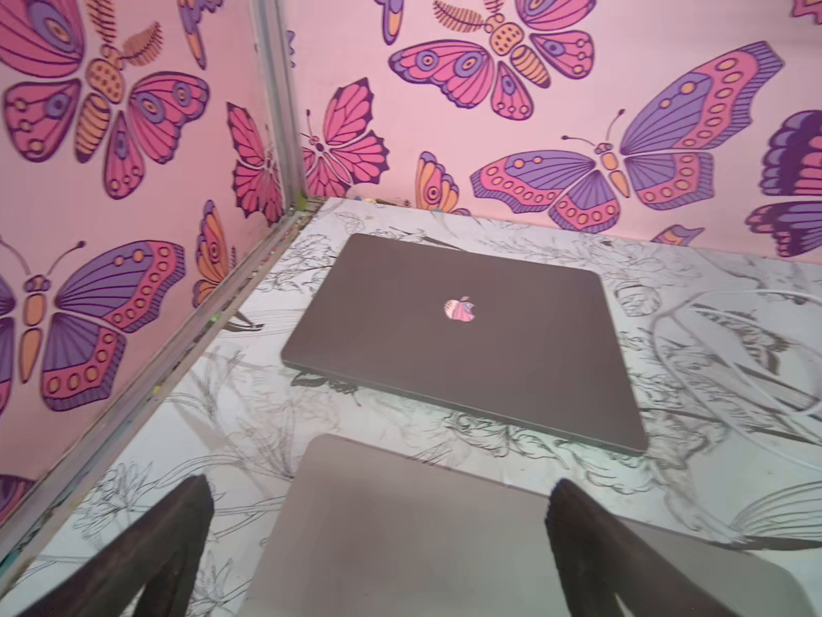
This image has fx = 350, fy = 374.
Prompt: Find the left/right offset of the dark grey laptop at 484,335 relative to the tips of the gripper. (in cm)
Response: Estimate: 10.0 cm right.

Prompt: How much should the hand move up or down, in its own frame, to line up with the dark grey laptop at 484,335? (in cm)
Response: You'd move 9.2 cm down.

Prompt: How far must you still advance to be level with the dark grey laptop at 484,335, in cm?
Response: About 22.7 cm along the axis.

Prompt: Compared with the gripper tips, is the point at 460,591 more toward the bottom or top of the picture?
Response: The point at 460,591 is nearer the bottom of the picture than the gripper tips.

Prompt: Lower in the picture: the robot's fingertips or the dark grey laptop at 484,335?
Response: The robot's fingertips are lower in the picture.

